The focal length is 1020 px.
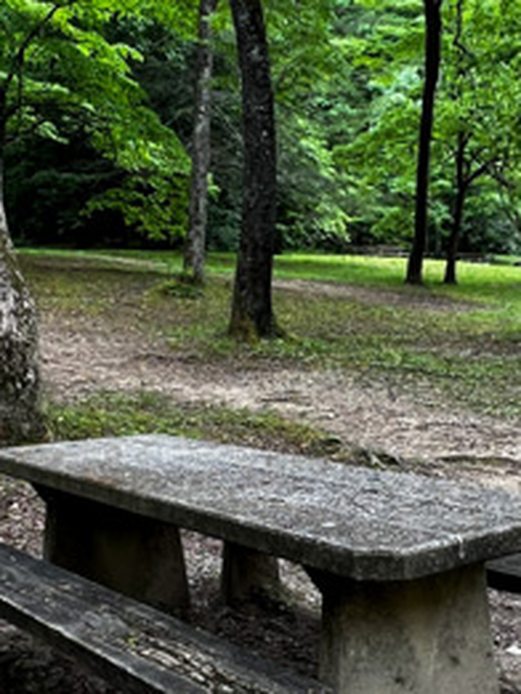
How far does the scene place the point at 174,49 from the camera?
23192 mm

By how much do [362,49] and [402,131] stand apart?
78.6 inches

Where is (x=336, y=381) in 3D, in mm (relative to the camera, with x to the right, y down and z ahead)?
(689, 317, 9183)

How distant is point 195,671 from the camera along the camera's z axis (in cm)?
219

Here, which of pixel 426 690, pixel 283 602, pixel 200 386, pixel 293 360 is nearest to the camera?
pixel 426 690

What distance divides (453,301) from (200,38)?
6.61m

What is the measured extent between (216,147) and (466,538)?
68.3 feet

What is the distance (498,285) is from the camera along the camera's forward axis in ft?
76.1

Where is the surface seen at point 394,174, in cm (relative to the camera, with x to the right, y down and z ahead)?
(331, -420, 2513)

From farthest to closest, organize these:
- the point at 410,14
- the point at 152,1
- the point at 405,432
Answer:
the point at 410,14 → the point at 152,1 → the point at 405,432

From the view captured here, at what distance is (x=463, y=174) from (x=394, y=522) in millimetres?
20924

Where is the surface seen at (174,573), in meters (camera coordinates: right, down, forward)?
(-0.31, 0.83, 3.74)

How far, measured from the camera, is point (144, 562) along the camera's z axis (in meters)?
3.71

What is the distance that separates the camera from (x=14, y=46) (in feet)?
56.6

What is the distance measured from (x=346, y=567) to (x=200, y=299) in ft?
43.4

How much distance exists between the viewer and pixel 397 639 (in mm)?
2414

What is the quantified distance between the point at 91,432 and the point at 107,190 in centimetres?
1711

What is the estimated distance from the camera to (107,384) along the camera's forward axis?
8.39 meters

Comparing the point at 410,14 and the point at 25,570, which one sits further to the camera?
the point at 410,14

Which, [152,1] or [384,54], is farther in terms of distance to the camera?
[384,54]

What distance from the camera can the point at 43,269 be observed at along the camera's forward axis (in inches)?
699

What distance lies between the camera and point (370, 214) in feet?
100.0
